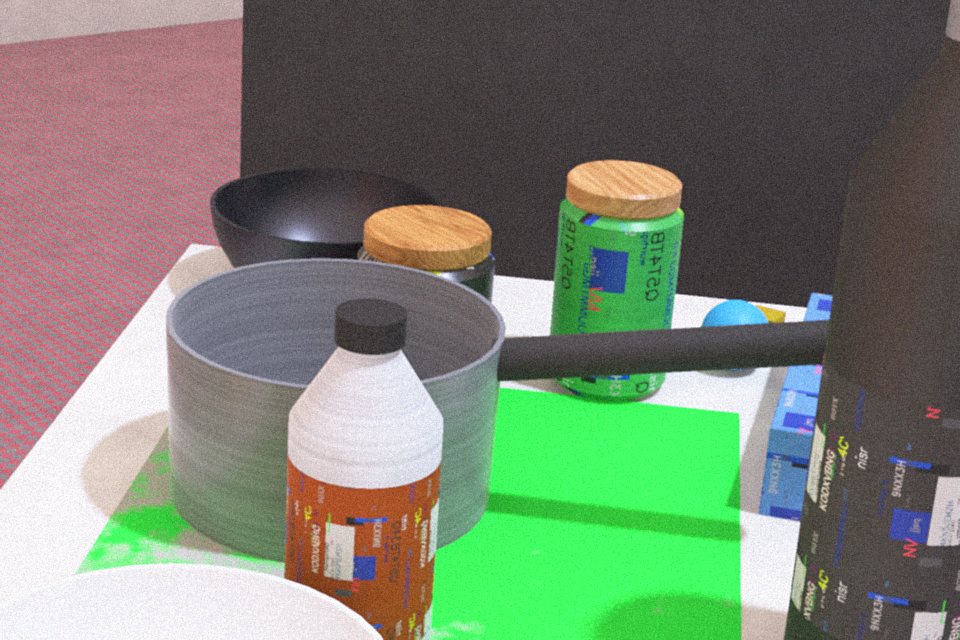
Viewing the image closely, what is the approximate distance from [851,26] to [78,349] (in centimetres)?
157.4

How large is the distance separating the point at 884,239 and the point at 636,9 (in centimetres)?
68.7

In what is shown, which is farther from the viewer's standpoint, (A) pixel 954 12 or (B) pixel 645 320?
(B) pixel 645 320

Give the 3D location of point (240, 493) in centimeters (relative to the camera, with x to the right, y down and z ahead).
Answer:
(-11.4, 8.3, 92.9)

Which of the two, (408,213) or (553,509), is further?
(408,213)

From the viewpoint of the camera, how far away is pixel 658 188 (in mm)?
1097

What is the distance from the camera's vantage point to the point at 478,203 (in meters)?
1.49

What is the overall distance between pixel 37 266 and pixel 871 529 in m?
2.36

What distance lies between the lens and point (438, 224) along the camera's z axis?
111.4 cm

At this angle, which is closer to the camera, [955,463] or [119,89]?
[955,463]

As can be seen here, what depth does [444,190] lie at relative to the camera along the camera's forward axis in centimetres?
149.1

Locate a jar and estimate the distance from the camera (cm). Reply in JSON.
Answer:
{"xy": [616, 262], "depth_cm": 109.4}

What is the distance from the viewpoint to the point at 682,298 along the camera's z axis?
50.88 inches

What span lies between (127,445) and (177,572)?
241 millimetres

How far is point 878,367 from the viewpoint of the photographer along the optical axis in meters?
0.78

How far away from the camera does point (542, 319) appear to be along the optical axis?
1243 mm

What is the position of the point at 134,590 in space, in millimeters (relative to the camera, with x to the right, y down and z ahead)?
(-144, 113, 809)

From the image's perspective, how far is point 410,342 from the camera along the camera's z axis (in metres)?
1.06
